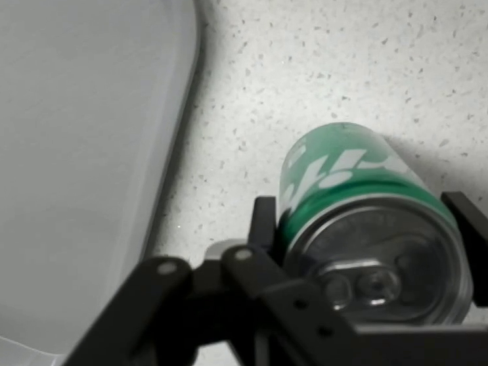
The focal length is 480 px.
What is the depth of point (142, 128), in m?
0.261
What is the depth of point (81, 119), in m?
0.264
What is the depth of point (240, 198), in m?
0.270
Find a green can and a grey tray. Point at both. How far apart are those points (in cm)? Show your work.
Green can: pixel (370, 238), depth ≈ 13.5 cm
Grey tray: pixel (22, 39), depth ≈ 25.3 cm
Offset across the image ≈ 18.2 cm
Depth offset = 25.3 - 13.5 = 11.8 cm
Straight-line distance = √(offset across the image² + depth offset²) = √(18.2² + 11.8²) = 21.7 cm
